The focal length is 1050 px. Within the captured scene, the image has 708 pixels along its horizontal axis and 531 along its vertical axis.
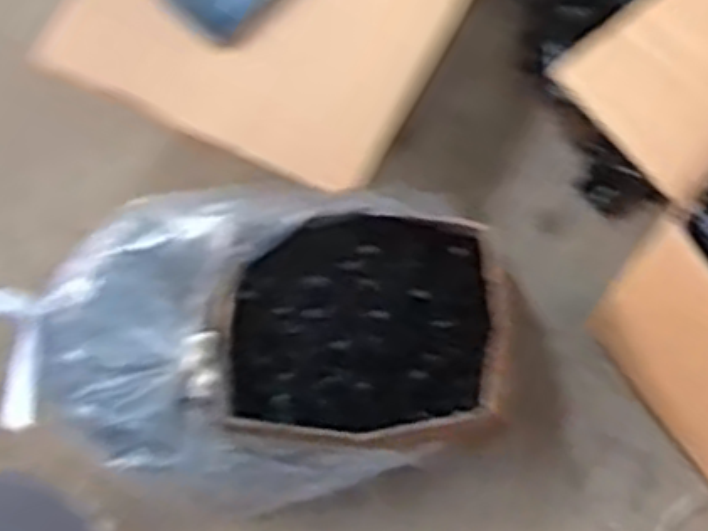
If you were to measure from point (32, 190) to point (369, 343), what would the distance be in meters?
0.329

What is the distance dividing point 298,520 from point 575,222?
0.306 metres

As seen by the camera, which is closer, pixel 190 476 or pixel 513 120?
pixel 190 476

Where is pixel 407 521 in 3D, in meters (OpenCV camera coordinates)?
(0.043, 0.190, 0.810)

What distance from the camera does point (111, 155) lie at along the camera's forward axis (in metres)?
0.905

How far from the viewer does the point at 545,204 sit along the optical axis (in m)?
0.834

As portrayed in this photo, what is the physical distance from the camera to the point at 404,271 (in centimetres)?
77.0

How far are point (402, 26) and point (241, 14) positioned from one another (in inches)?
4.68

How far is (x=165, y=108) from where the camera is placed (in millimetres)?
789

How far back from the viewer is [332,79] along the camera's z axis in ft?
2.559

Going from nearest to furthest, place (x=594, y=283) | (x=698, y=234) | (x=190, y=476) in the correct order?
1. (x=698, y=234)
2. (x=190, y=476)
3. (x=594, y=283)

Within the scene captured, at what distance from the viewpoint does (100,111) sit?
2.950 ft

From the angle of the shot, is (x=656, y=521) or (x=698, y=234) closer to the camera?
(x=698, y=234)

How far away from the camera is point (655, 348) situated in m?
0.707

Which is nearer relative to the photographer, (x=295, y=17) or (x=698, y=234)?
(x=698, y=234)

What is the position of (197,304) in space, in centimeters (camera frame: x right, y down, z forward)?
(-10.2, 2.5, 76.5)

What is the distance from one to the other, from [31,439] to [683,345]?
48.7 cm

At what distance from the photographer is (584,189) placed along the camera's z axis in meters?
0.824

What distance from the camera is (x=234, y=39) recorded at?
80.1 centimetres

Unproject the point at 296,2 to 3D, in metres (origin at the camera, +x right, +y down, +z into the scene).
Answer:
(-0.041, -0.197, 0.801)

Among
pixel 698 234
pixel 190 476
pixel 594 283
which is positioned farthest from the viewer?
pixel 594 283

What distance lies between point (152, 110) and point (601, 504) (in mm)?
433

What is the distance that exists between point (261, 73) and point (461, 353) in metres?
0.252
